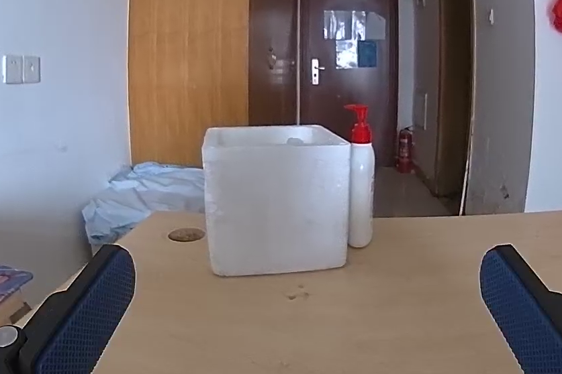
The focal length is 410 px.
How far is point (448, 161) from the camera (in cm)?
312.8
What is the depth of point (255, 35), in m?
1.89
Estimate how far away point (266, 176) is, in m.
0.46
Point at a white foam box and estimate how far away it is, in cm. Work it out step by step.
Position in the image: (275, 182)
Opposite edges: (204, 202), (349, 197)
Size in pixels = √((349 - 204)² + (202 - 197)²) = 145 px
Real size ≈ 16.9 cm
Distance = focal length · real size / size in pixels = 410 · 16.9 / 145 = 47.8 cm
